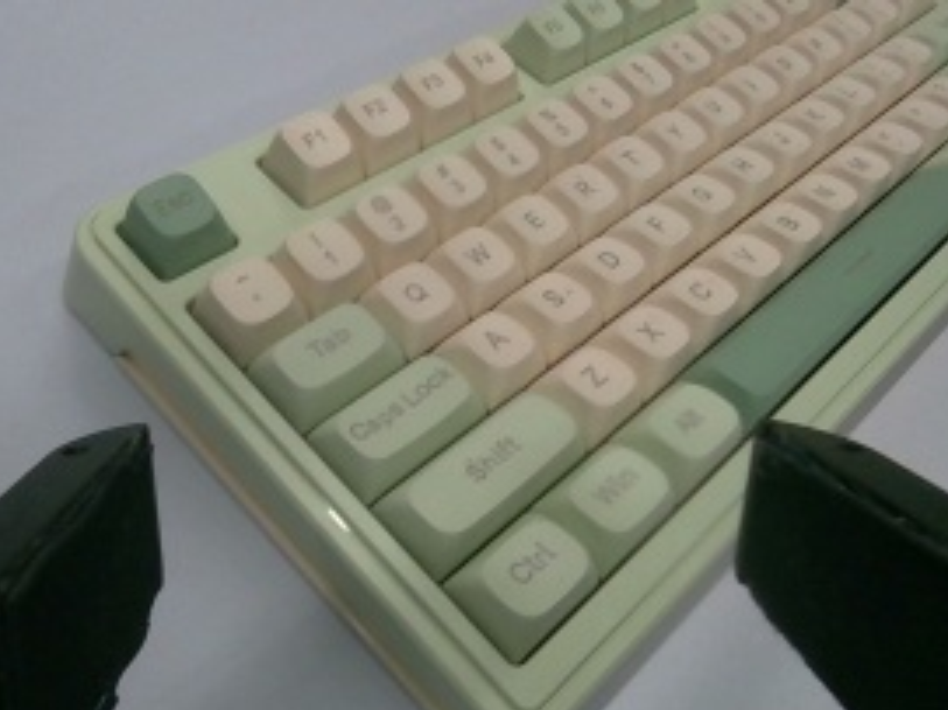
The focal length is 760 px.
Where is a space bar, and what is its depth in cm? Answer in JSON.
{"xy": [788, 334], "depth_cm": 16.5}
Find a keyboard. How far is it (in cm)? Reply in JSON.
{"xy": [613, 239], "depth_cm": 17.7}
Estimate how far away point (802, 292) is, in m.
0.173
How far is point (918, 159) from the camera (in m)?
0.209
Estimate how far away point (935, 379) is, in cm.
19.8
